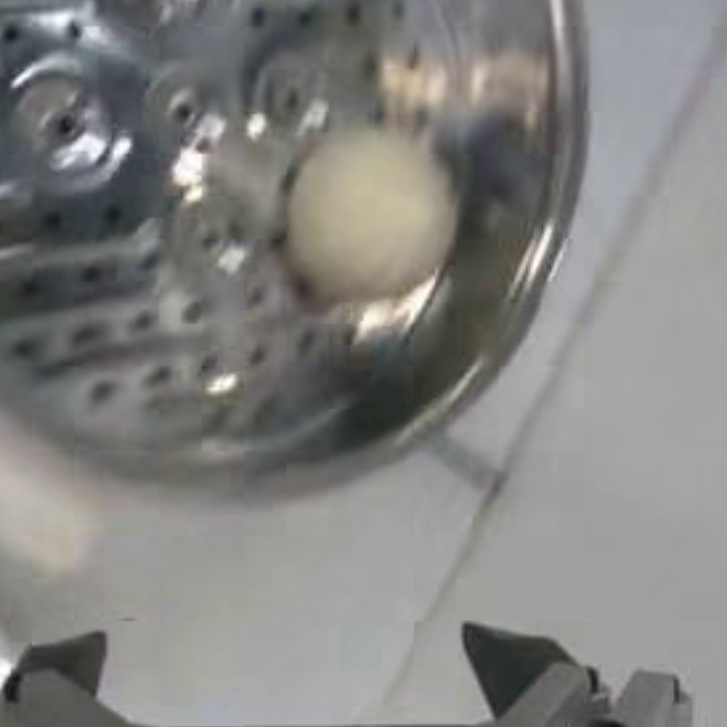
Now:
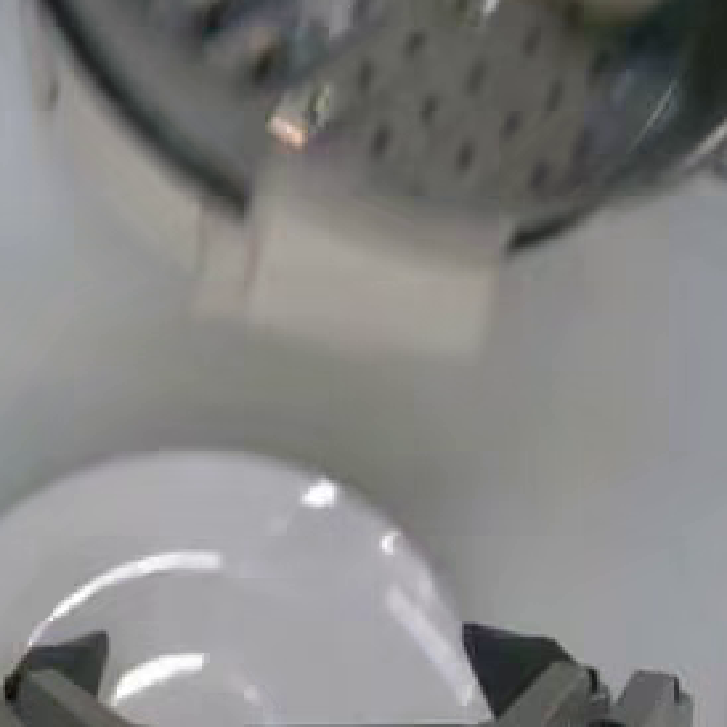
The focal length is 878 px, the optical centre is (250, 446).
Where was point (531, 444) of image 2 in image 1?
[186, 611]
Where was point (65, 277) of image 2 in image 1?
out of view
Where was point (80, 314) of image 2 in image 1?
out of view
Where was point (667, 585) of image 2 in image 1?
out of view
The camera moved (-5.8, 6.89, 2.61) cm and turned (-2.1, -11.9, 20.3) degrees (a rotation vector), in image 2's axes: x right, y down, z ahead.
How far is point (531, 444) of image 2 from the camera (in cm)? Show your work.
Match in image 1: (186, 611)
Lens distortion: small
With the camera's turn undone = (186, 611) rotated by (2.1, 11.9, -20.3) degrees = (422, 560)
Parallax in y = 560 - 444 = 116 px
Pixels from centre = 560 - 446 = 114 px
Depth = (focal length * move down - pixels from centre * move ahead) / parallax = (878 * 6.89 - 114 * 2.61) / 116 = (6049.42 - 297.54) / 116 = 5751.88 / 116 = 49.6 cm
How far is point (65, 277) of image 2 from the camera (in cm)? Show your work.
Match in image 1: out of view, so can't triangulate
Depth by eye ~ 43.8 cm
